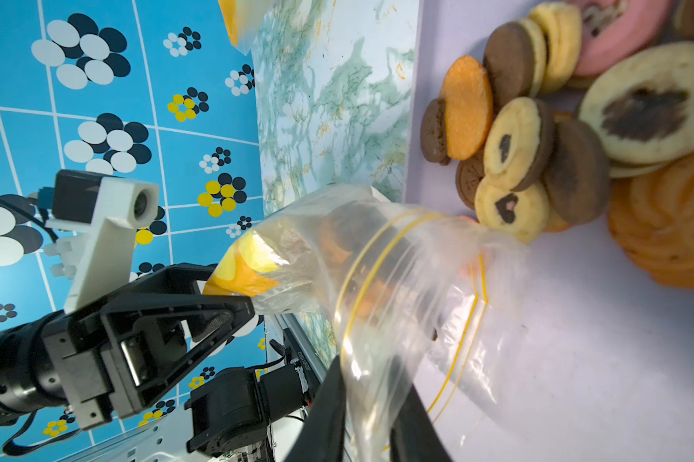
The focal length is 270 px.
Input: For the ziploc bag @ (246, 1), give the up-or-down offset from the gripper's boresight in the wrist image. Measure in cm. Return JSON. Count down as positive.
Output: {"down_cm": -15.7}
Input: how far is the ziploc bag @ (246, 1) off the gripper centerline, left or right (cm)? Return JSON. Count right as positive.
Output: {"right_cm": -12.7}
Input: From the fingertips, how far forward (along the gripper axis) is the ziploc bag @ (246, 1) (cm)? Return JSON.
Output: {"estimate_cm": 29.9}
